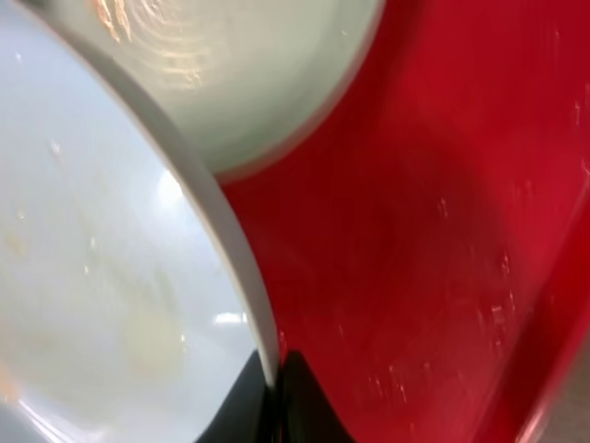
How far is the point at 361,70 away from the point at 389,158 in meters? 0.038 meters
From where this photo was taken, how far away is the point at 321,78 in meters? 0.173 meters
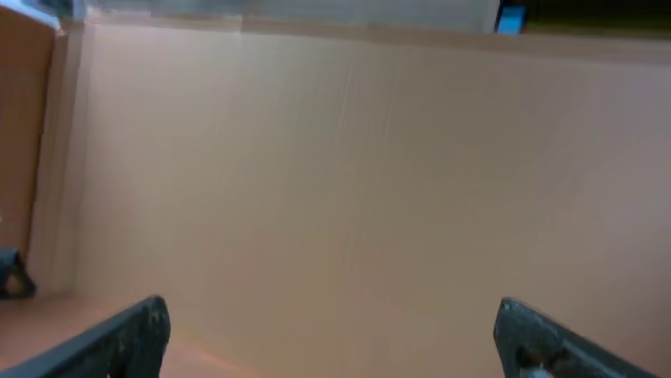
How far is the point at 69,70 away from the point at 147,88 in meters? 0.257 meters
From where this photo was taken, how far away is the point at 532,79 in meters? 0.556 meters
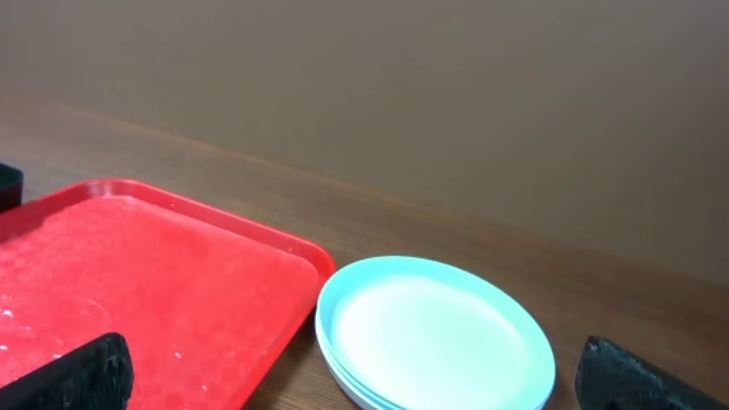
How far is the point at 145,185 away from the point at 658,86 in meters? 0.574 meters
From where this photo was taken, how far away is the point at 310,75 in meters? 0.618 meters
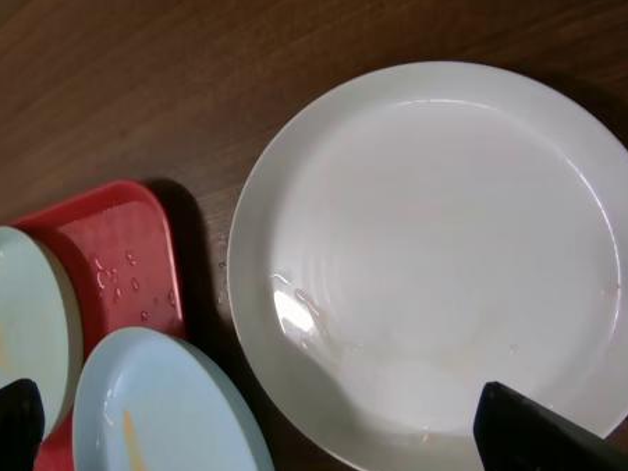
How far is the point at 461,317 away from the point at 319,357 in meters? 0.075 meters
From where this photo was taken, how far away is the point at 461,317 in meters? 0.211 meters
